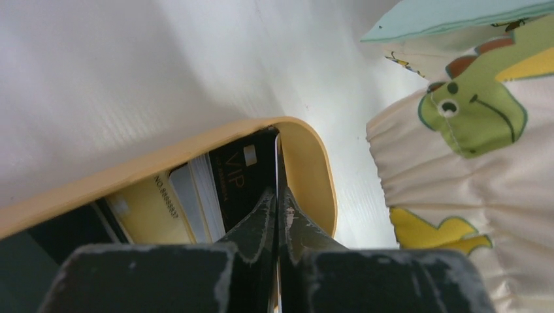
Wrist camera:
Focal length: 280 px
the spot at pixel column 291, row 122 depth estimate	15.5 centimeters
depth reading for the VIP card	14.8 centimeters
the yellow card depth value	13.3 centimeters
the spot at pixel column 65, row 122 z distance from camera	11.9 centimeters
the thin card seen at column 277, row 163 z distance from camera	16.0 centimeters
